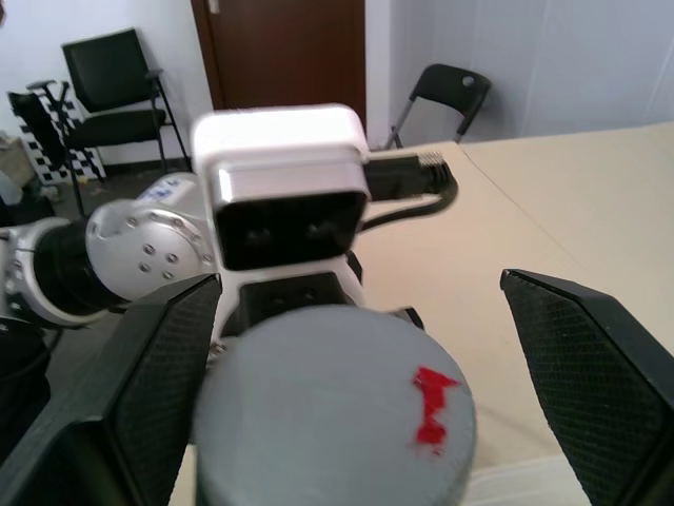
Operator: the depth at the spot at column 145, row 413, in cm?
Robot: about 6.2cm
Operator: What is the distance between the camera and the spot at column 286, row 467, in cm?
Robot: about 6.4cm
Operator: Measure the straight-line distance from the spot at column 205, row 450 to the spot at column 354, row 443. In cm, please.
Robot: about 2.5cm
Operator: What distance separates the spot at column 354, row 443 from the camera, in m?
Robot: about 0.066m
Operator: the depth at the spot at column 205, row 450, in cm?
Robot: about 6.8cm
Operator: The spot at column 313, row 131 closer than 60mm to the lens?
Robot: no
